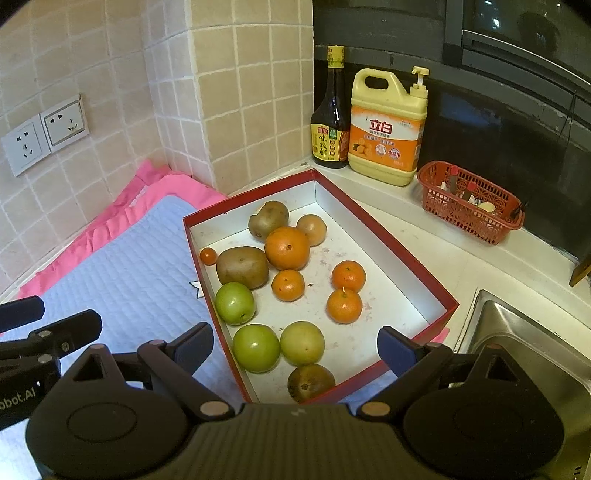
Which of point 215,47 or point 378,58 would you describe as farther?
point 378,58

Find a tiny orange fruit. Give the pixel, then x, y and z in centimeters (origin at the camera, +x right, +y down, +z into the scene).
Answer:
[208, 256], at (-13.4, -0.3, 39.4)

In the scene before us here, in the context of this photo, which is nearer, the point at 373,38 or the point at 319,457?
the point at 319,457

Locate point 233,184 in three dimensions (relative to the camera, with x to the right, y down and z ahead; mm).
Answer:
(-121, -137, 493)

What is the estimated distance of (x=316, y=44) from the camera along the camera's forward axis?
0.468m

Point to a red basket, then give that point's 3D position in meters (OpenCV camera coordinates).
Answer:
(468, 206), at (0.281, -0.085, 0.390)

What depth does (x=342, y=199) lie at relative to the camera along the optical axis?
1.301ft

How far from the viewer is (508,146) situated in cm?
37.1

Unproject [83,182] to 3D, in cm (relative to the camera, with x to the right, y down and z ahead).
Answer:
(-42.7, -15.0, 40.9)

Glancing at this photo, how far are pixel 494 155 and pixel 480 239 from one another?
17.1 cm

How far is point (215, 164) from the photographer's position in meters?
0.440

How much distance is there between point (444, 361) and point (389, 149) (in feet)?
1.639

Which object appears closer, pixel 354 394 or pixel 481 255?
pixel 354 394

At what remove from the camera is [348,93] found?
1.615 feet

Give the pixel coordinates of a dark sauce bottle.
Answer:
(331, 118)

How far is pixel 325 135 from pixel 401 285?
36.7 centimetres

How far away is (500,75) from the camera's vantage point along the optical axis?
0.952 feet

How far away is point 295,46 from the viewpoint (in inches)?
16.33

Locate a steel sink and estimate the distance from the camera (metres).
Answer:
(517, 332), 0.341 metres

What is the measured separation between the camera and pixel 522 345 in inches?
12.88

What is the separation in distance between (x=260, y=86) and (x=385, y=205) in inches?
13.25

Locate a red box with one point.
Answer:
(417,266)

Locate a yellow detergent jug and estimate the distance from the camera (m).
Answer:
(388, 126), 0.459 m
